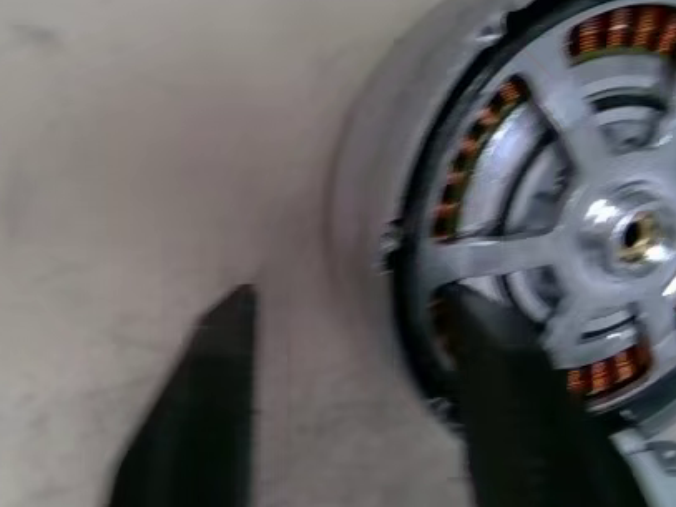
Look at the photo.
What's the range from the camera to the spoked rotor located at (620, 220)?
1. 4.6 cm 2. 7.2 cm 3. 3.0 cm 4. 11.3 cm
4
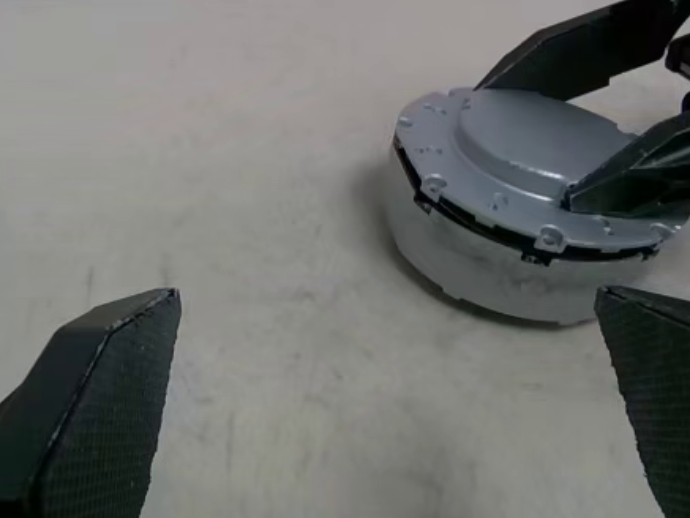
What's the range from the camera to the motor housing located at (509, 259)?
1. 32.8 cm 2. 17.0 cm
2
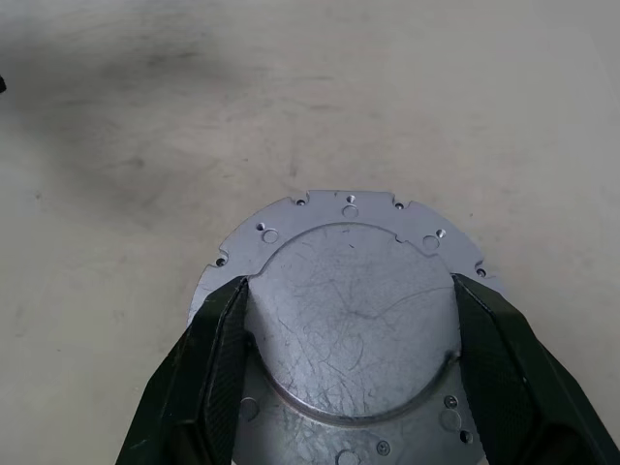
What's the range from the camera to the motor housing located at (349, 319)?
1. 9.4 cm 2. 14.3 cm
1
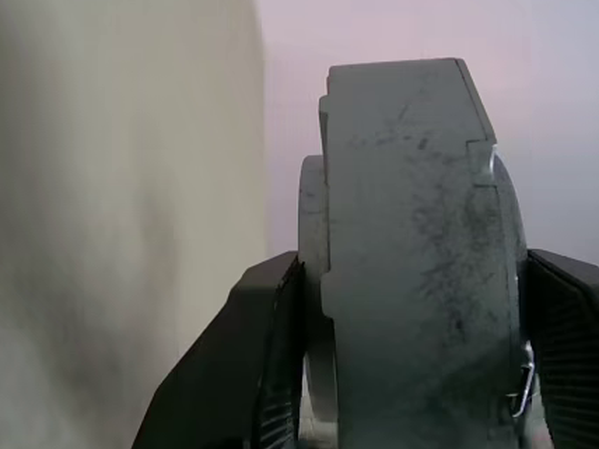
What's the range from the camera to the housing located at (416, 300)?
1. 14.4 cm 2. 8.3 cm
2
